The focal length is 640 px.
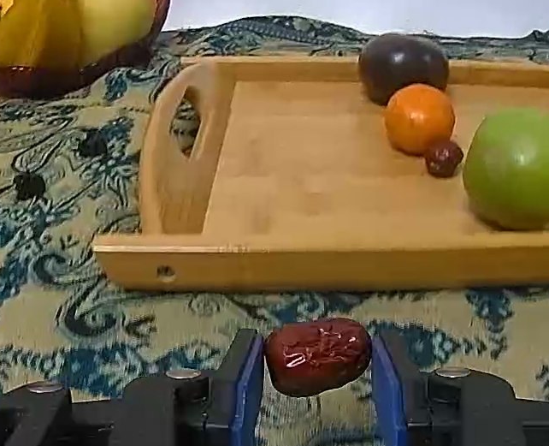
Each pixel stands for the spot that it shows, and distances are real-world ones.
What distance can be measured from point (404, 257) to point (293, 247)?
0.05 m

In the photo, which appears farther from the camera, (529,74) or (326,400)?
(529,74)

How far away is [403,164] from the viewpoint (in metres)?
0.37

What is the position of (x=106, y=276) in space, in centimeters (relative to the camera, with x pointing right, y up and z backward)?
(-8.0, -2.5, -29.6)

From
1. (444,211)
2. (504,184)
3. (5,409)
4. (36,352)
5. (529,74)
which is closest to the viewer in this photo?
(5,409)

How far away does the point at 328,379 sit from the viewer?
143 mm

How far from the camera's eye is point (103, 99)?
19.26 inches

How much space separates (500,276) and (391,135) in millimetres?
125

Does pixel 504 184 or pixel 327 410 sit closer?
pixel 327 410

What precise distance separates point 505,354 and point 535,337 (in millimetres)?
18

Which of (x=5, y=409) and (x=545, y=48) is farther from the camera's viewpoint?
(x=545, y=48)

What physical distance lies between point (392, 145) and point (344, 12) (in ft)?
1.44

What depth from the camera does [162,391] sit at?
0.10 metres

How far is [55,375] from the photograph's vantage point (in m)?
0.24

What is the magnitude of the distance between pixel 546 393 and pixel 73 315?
0.20m

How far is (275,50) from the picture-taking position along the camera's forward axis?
609 mm

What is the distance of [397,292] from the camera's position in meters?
0.28

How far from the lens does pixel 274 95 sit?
1.512 ft

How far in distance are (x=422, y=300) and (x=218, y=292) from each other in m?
0.09

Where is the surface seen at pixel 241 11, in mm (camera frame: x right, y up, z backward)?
(-43, 261, -763)

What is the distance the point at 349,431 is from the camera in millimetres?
224

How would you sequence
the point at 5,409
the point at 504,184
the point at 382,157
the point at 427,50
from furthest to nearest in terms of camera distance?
the point at 427,50
the point at 382,157
the point at 504,184
the point at 5,409

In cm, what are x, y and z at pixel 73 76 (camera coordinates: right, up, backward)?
(-17.2, 12.2, -51.4)
